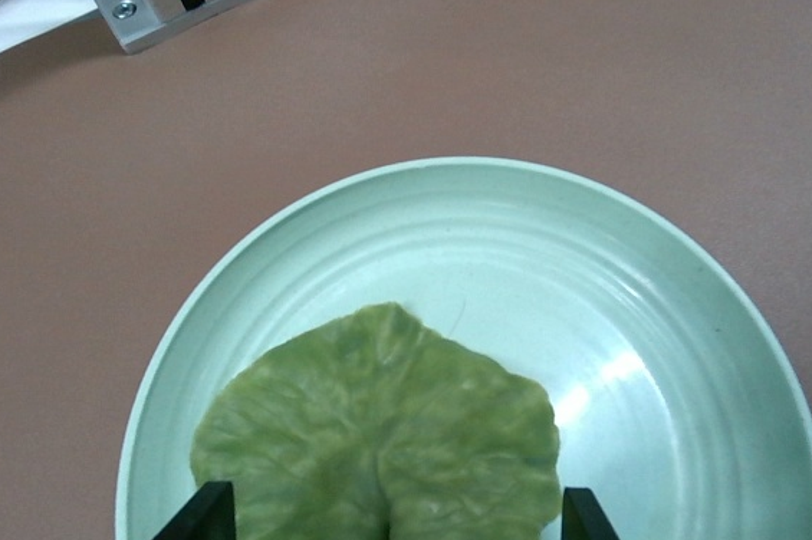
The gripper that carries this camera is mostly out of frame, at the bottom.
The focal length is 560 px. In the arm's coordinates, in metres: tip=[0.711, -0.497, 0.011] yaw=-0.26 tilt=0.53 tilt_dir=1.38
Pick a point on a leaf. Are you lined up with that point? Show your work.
Leaf: at (387, 484)
Where the gripper would land: (399, 513)
Error right in the picture ≈ -0.003 m
Error up in the picture ≈ 0.008 m
Picture right, in the arm's axes = (cos(yaw), sin(yaw)) = (cos(-0.26), sin(-0.26)) = (0.966, -0.257)
Picture up, in the arm's axes = (-sin(yaw), cos(yaw)) = (0.257, 0.966)
Move = error right · picture right + error up · picture up = -0.003 · (0.966, -0.257) + 0.008 · (0.257, 0.966) = (-0.001, 0.008) m
New position = tip + move = (0.711, -0.497) + (-0.001, 0.008) = (0.710, -0.489) m
Distance to move = √((-0.001)² + 0.008²) = 0.008 m
Lined up (within 0.02 m)? 0.008 < 0.02, so yes
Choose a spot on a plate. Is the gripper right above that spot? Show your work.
Plate: at (689, 342)
Where the gripper would land: (399, 513)
Error right in the picture ≈ 0.093 m
Error up in the picture ≈ 0.051 m
Picture right, in the arm's axes = (cos(yaw), sin(yaw)) = (cos(-0.26), sin(-0.26)) = (0.966, -0.257)
Picture up, in the arm's axes = (-sin(yaw), cos(yaw)) = (0.257, 0.966)
Move = error right · picture right + error up · picture up = 0.093 · (0.966, -0.257) + 0.051 · (0.257, 0.966) = (0.103, 0.025) m
New position = tip + move = (0.711, -0.497) + (0.103, 0.025) = (0.814, -0.472) m
Distance to move = √(0.103² + 0.025²) = 0.106 m
Lined up (within 0.02 m)? 0.106 ≥ 0.02, so no
